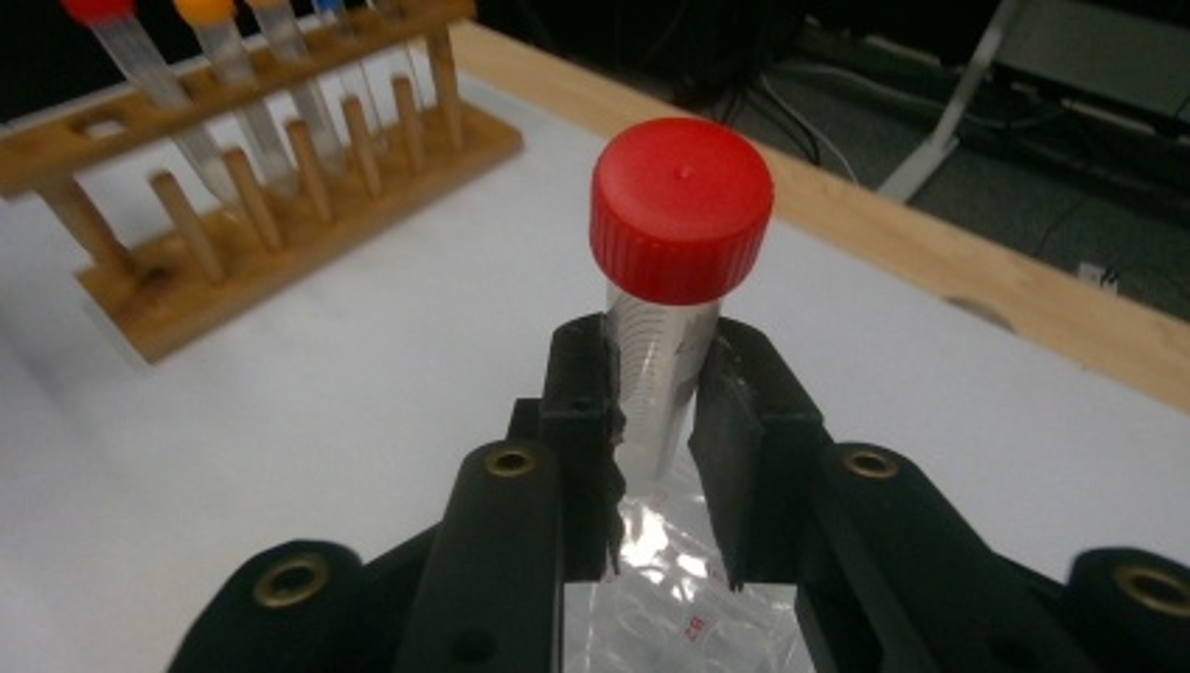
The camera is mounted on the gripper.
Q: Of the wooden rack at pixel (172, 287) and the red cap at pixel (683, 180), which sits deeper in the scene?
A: The wooden rack
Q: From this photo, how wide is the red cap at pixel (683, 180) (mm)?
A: 16 millimetres
